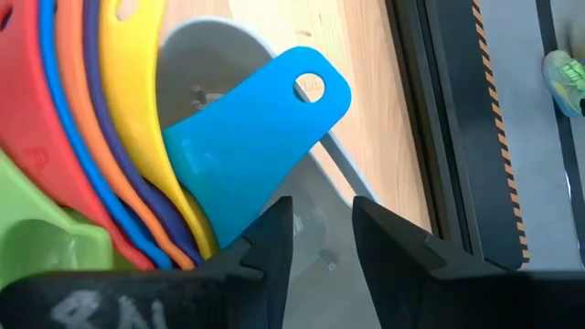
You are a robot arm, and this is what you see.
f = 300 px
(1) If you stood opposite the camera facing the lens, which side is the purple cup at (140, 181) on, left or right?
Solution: right
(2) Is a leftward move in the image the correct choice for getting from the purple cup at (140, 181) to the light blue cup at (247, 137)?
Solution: no
